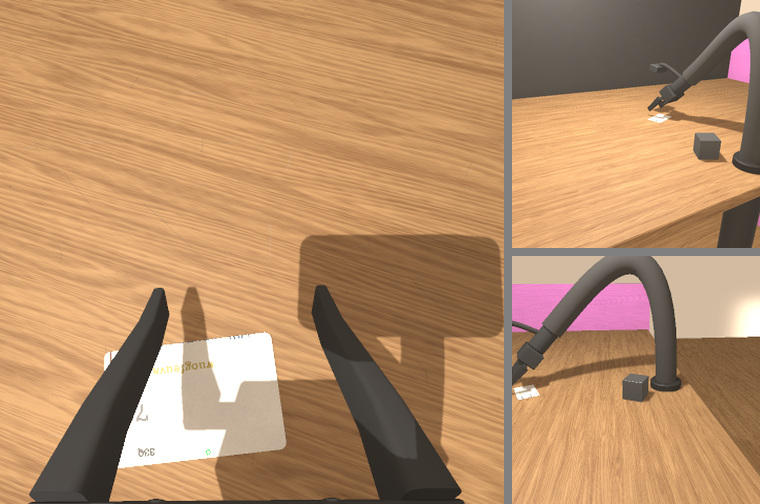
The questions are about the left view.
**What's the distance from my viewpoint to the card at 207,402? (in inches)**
5.8 in.

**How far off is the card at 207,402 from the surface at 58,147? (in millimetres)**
Roughly 167 mm in a straight line.

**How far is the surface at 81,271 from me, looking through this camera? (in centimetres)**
The depth is 16.0 cm.

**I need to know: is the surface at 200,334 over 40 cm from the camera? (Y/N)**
N

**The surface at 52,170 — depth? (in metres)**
About 0.170 m from the camera.

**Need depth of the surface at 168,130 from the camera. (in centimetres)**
Close to 17.5 cm.

